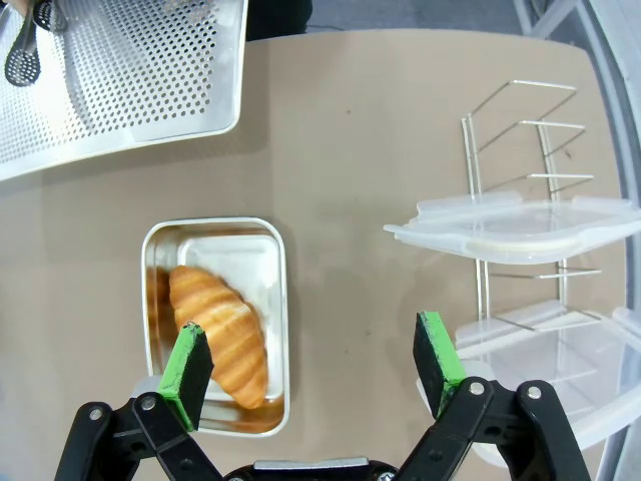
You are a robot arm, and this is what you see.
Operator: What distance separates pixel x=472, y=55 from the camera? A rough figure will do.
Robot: ~32cm
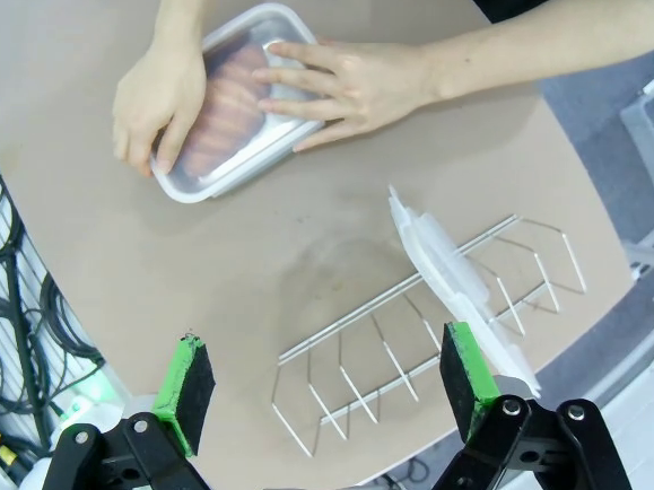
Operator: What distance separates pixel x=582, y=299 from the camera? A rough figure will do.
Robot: ~42cm
